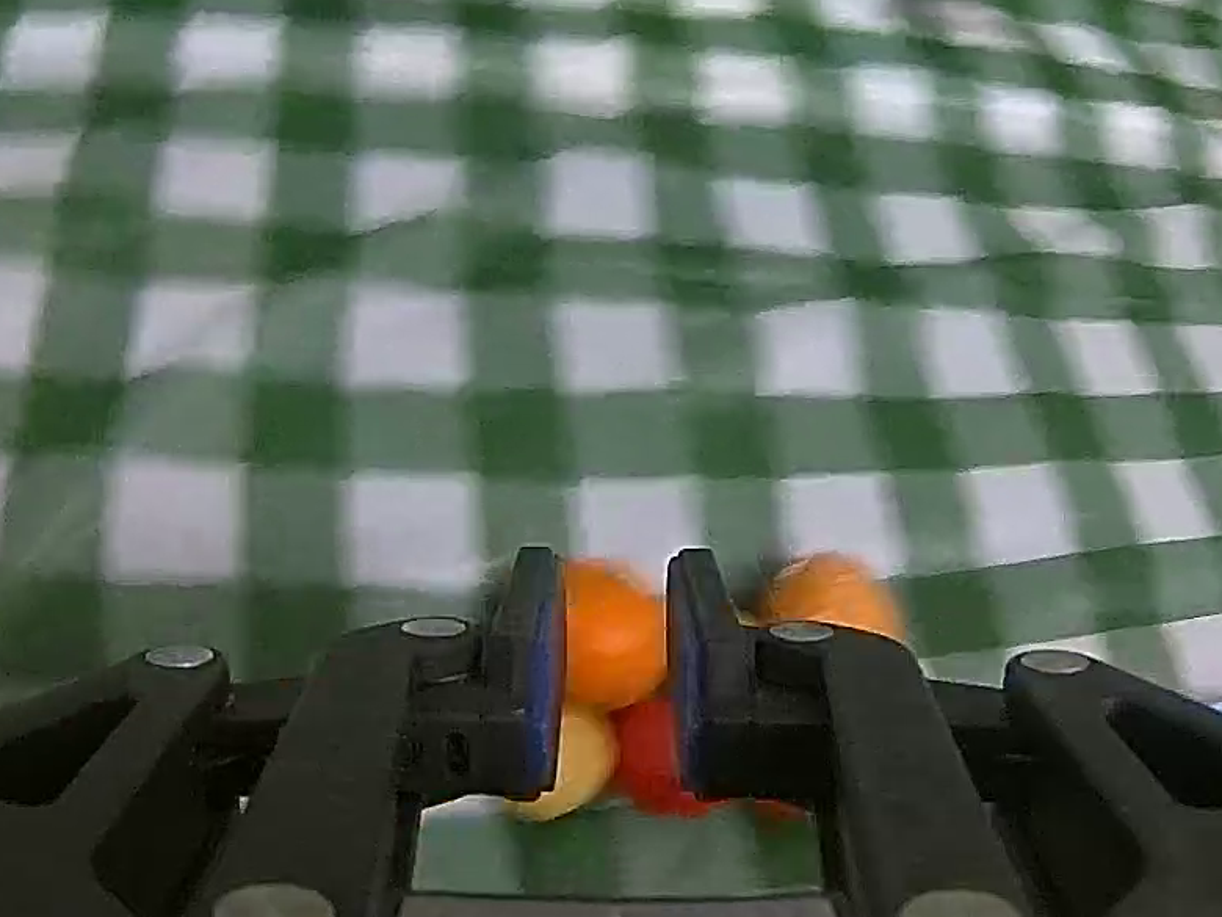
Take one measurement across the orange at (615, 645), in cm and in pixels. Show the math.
True span ≈ 3.5 cm
Opposite edges: (613, 565), (617, 708)
Span in pixels = √((617 − 613)² + (708 − 565)²) = 143 px
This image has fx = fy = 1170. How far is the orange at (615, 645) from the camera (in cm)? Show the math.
Depth = focal length × true span ÷ span in pixels = 1170 × 3.5 ÷ 143 = 28.6 cm
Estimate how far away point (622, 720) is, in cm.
27.2
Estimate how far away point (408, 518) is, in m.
0.30
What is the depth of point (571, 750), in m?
0.26
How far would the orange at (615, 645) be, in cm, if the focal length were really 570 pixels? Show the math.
Depth = focal length × true span ÷ span in pixels = 570 × 3.5 ÷ 143 = 14.0 cm
